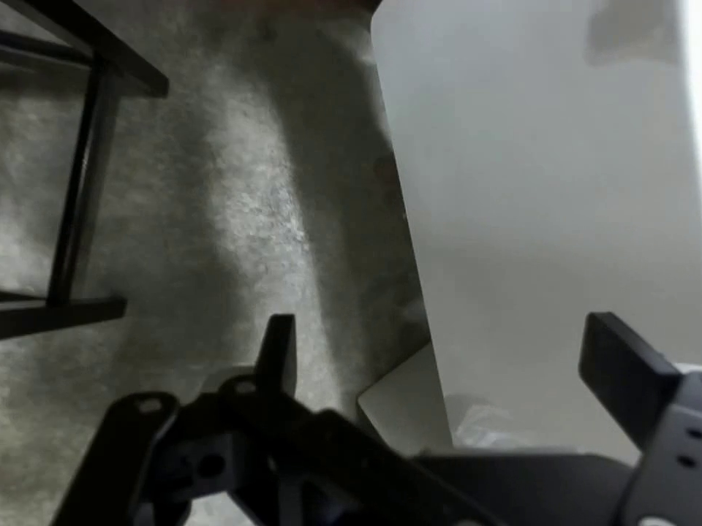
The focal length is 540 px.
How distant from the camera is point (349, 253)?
104.7cm

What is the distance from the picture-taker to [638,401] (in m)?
0.132

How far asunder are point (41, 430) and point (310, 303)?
1.761 ft

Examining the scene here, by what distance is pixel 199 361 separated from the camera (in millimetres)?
1009

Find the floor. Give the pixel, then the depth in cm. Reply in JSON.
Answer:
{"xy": [257, 190], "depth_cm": 100.3}

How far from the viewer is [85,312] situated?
2.582 feet

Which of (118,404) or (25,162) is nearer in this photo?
(118,404)

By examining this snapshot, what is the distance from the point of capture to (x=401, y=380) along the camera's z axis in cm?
102.3

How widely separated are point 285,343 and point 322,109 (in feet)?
3.053

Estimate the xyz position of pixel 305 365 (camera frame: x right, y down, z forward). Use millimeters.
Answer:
(-90, 202, 1049)

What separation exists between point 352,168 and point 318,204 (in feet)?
0.312

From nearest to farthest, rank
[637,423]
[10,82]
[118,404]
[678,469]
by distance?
[678,469] < [118,404] < [637,423] < [10,82]

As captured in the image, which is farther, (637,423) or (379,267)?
(379,267)

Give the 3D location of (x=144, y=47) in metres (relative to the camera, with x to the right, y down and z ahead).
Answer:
(-0.366, -0.382, 0.944)

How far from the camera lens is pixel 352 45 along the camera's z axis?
101.3 cm

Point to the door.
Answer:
(558, 212)

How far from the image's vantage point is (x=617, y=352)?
0.141 m

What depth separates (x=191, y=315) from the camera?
0.998 metres

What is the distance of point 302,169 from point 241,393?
3.050 feet
